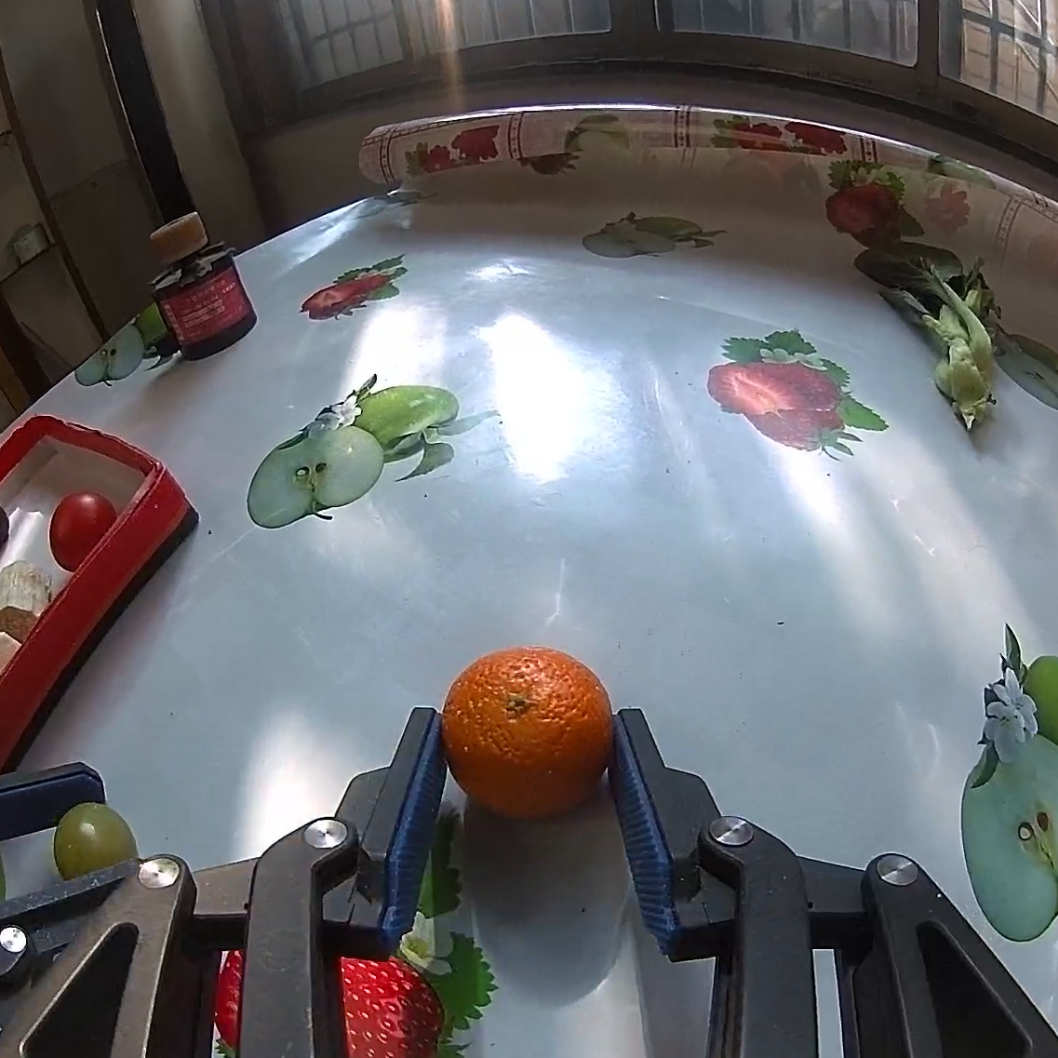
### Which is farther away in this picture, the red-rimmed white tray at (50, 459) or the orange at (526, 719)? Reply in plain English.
Of the red-rimmed white tray at (50, 459) and the orange at (526, 719), the more remote from the camera is the red-rimmed white tray.

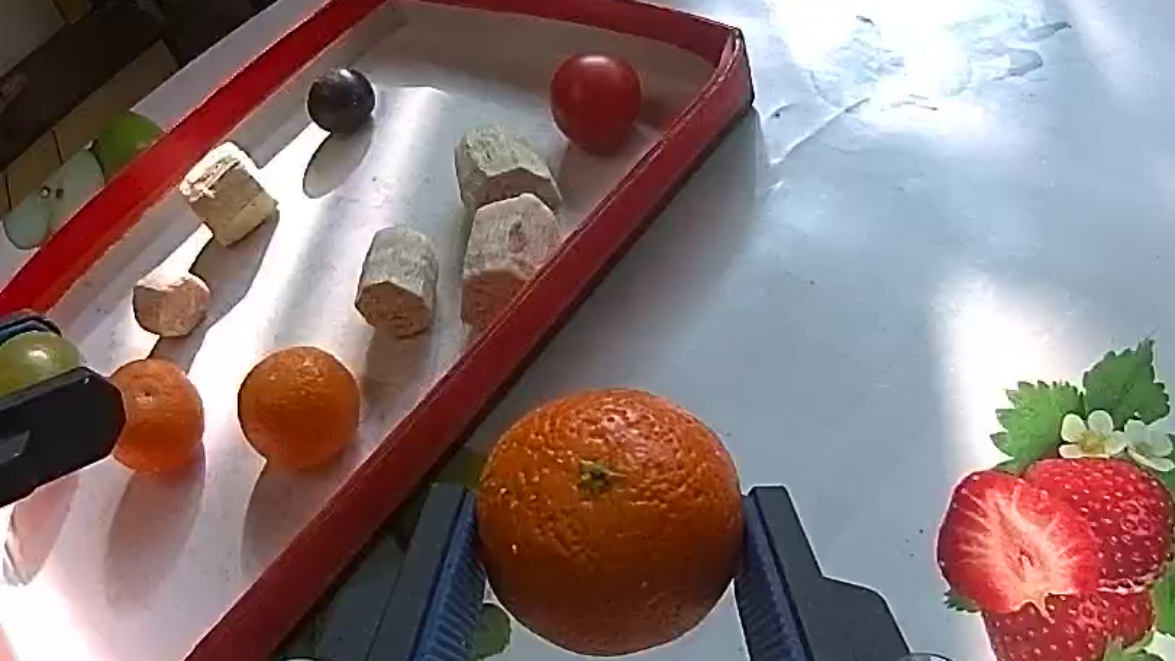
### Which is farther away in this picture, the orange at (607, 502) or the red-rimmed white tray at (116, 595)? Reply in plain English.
Of the orange at (607, 502) and the red-rimmed white tray at (116, 595), the more remote from the camera is the red-rimmed white tray.

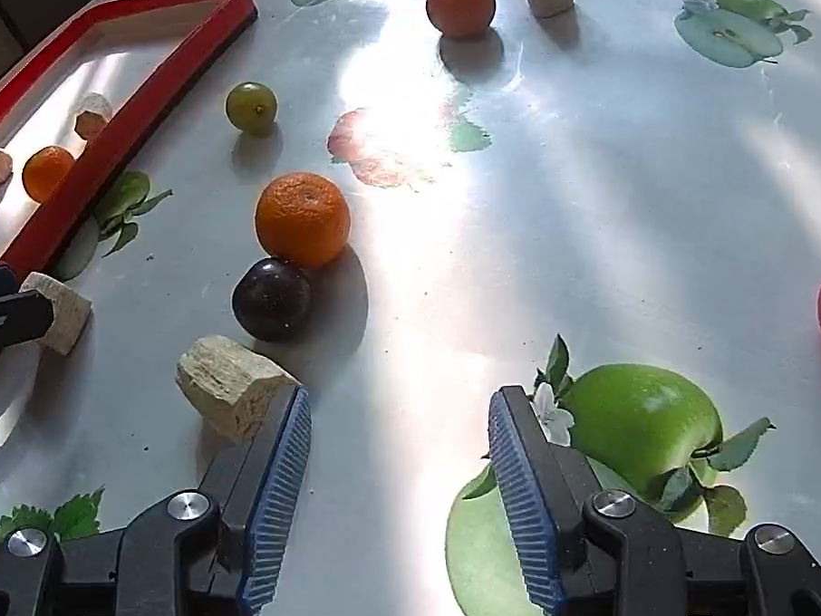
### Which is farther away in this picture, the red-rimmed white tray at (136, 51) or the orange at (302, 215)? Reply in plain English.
Of the red-rimmed white tray at (136, 51) and the orange at (302, 215), the more remote from the camera is the red-rimmed white tray.

